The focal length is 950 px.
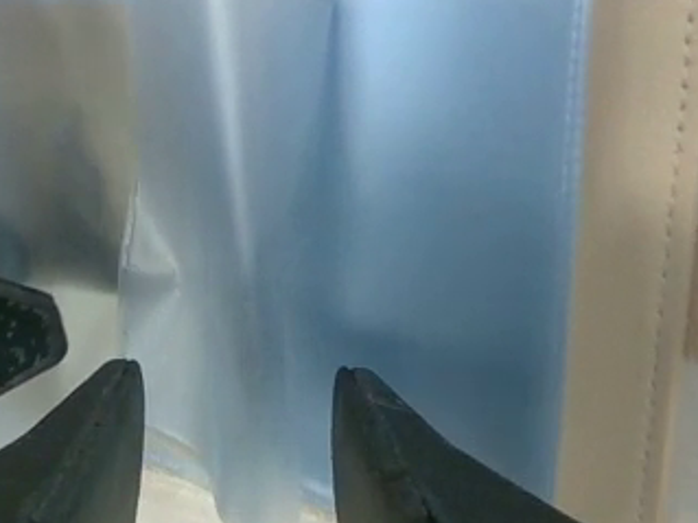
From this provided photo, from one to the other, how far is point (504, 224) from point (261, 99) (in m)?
0.042

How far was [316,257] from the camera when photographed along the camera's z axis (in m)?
0.163

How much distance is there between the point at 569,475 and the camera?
163 mm

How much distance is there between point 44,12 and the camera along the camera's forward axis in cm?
16.7

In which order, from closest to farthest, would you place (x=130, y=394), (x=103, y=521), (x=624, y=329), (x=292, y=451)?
(x=103, y=521), (x=130, y=394), (x=624, y=329), (x=292, y=451)

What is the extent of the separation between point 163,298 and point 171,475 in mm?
47

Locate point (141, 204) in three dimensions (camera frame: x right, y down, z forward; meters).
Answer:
(-0.038, -0.010, 0.169)

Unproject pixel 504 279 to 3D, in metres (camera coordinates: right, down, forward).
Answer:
(0.024, 0.003, 0.153)

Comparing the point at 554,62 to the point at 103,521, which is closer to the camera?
the point at 103,521

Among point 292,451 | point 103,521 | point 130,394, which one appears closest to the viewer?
point 103,521

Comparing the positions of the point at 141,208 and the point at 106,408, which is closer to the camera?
the point at 106,408

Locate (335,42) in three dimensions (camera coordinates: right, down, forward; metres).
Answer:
(-0.002, -0.034, 0.150)

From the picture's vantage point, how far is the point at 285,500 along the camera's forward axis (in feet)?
0.603

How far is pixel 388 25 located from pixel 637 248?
5.0 centimetres

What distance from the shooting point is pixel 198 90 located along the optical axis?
0.151m

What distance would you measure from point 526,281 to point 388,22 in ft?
0.149

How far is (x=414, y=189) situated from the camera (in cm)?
15.3

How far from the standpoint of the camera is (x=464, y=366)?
0.524 ft

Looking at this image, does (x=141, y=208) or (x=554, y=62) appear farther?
(x=141, y=208)

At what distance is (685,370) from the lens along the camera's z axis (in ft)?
0.493

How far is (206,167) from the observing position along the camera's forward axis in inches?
6.12

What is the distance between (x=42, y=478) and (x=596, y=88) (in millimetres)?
94

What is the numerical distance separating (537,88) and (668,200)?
0.025 meters
